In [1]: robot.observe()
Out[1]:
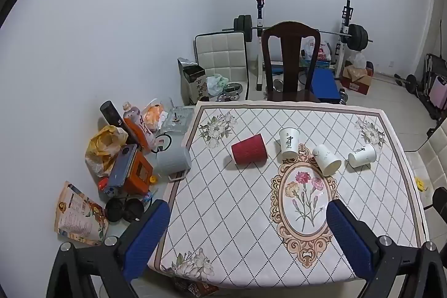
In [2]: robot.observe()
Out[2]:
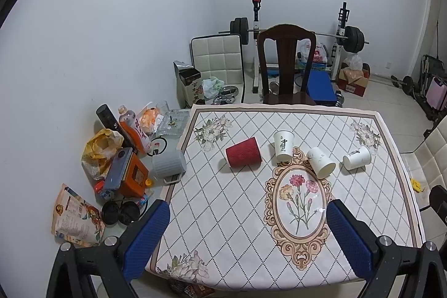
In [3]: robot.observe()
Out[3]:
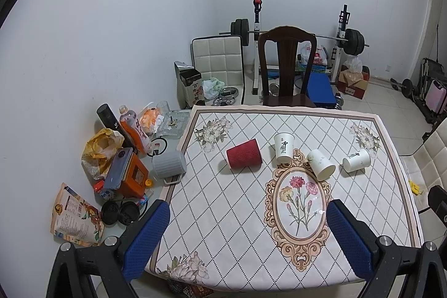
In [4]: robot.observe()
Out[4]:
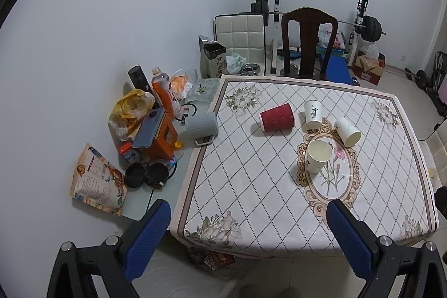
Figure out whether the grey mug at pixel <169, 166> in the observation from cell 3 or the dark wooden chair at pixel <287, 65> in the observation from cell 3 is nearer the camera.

The grey mug is closest.

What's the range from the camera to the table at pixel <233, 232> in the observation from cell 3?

Roughly 494 millimeters.

